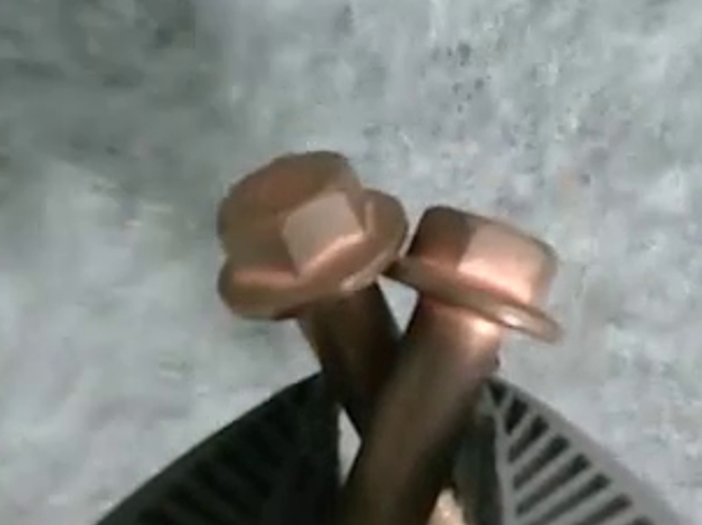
<question>If you measured straight from the spot at pixel (205, 479) to the spot at pixel (156, 52) with a ruler, what would you get (mm)? Reply in plain English.</question>
<answer>approx 70 millimetres</answer>
<question>Looking at this photo, would you say the spot at pixel (36, 405) is nearer to the camera than the spot at pixel (154, 22)? (Y/N)</question>
<answer>N</answer>
<question>The spot at pixel (407, 482) or the spot at pixel (156, 52): which one is nearer the camera? Reply in plain English.</question>
<answer>The spot at pixel (407, 482), it seems.</answer>
<question>Assess if the spot at pixel (221, 142) is at a larger distance from the camera than the spot at pixel (205, 479). (Y/N)</question>
<answer>Y</answer>
<question>Measure how far the spot at pixel (407, 482) and the spot at pixel (154, 22) are from each other. In mm, please. Reply in plain English.</question>
<answer>The distance is about 76 millimetres.</answer>
<question>What is the Euclidean distance between the spot at pixel (221, 142) and the spot at pixel (198, 221) (mm)? Reply in plain English.</question>
<answer>I get 14 millimetres.</answer>
